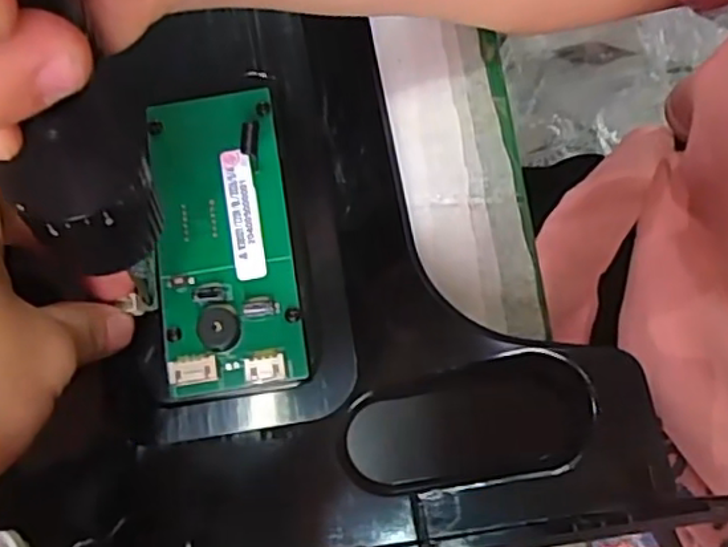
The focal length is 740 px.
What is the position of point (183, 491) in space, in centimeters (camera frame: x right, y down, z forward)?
(-5.8, 7.0, 23.2)

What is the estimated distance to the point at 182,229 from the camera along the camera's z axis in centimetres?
25.7

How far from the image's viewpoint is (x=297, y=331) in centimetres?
24.5

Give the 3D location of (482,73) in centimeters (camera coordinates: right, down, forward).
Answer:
(4.6, -7.8, 29.6)

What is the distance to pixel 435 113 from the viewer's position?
28.7cm

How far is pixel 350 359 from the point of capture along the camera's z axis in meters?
0.248

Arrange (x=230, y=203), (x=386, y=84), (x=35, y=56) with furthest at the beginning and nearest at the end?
1. (x=386, y=84)
2. (x=230, y=203)
3. (x=35, y=56)

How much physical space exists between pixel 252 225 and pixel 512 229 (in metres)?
0.095

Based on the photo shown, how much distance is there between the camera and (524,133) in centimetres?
78.3

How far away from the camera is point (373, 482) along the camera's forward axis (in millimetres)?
234

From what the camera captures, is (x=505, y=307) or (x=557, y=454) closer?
(x=557, y=454)

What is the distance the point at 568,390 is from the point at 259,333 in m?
0.102

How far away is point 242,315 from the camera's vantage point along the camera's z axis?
0.245m

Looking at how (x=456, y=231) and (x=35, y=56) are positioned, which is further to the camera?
(x=456, y=231)

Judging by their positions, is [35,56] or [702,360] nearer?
[35,56]

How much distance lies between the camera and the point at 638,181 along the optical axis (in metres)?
0.400

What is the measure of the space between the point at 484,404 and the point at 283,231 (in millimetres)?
90

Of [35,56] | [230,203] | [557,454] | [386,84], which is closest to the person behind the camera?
[35,56]

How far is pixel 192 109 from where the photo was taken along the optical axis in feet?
0.895

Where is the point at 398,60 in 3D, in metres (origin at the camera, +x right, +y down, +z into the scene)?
(0.013, -0.082, 0.290)

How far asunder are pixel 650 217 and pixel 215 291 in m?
0.198

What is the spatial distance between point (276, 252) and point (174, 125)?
0.064 m

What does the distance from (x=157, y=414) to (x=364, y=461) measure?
0.235ft
